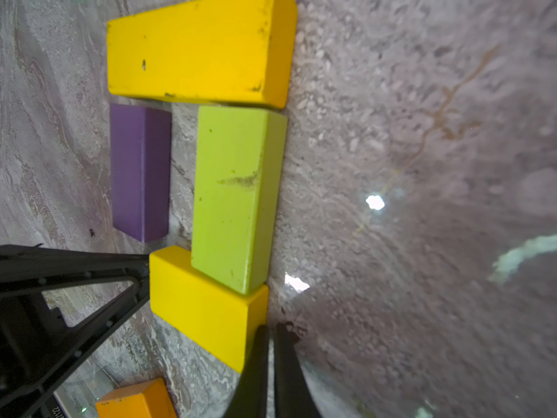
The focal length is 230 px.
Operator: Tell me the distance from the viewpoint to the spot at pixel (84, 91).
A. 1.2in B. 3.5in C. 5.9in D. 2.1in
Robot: C
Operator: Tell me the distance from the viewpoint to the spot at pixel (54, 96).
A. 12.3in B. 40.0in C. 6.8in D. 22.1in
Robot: C
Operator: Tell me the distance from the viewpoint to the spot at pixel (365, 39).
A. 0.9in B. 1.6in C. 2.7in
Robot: C
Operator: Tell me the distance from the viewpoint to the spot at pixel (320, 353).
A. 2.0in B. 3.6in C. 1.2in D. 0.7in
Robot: B
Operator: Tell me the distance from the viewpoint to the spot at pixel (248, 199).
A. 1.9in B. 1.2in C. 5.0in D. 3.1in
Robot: D
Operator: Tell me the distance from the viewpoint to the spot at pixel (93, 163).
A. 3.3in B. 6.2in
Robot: B
